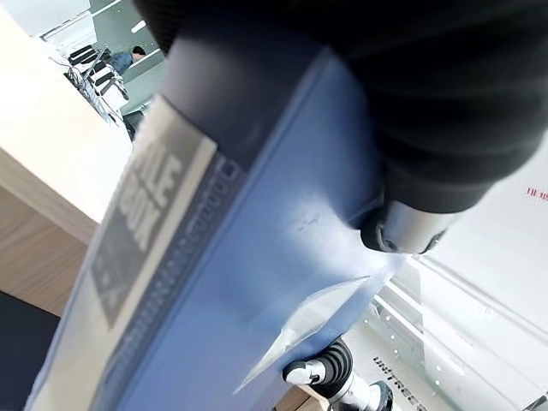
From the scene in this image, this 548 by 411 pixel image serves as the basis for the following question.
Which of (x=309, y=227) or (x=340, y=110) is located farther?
(x=309, y=227)

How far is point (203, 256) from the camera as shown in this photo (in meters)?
0.073

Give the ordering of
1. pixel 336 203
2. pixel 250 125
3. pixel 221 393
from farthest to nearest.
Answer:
pixel 221 393
pixel 336 203
pixel 250 125

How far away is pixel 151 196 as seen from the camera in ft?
0.248

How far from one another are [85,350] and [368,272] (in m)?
0.135

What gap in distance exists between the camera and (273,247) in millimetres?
95

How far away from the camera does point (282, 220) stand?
86mm

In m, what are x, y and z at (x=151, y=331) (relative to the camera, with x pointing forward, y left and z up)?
(0.085, 0.040, -0.035)

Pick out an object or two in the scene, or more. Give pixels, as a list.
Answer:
- folder (249, 248)

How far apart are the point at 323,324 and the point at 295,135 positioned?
0.566 feet

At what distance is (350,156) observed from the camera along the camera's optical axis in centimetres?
7.9

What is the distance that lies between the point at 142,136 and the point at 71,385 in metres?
0.098

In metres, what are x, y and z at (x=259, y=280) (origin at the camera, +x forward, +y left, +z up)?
(0.108, 0.008, -0.024)

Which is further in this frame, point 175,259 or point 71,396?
point 71,396

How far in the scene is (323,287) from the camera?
0.436ft

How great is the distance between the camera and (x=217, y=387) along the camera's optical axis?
5.76 inches

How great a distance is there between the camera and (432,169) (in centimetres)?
6.9

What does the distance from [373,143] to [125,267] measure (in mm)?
85
